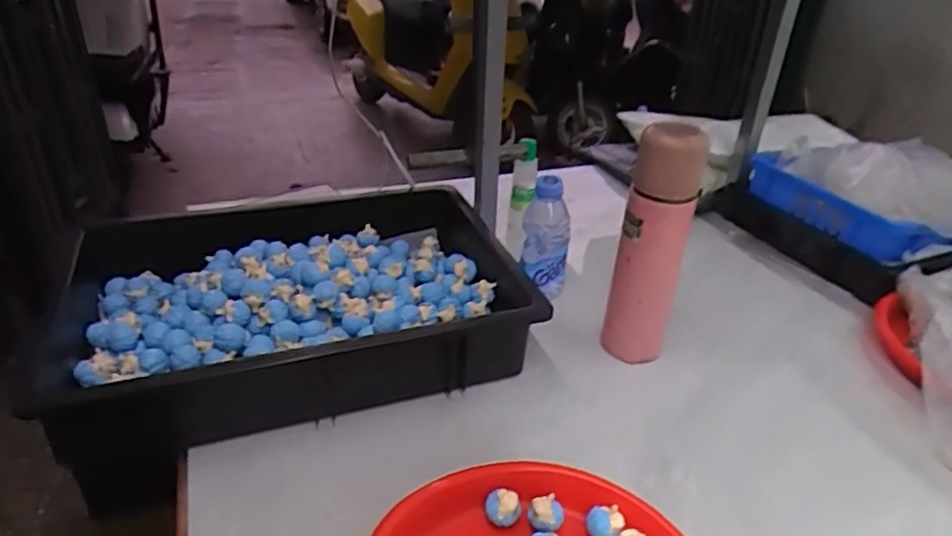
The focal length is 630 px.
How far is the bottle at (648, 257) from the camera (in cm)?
65.1
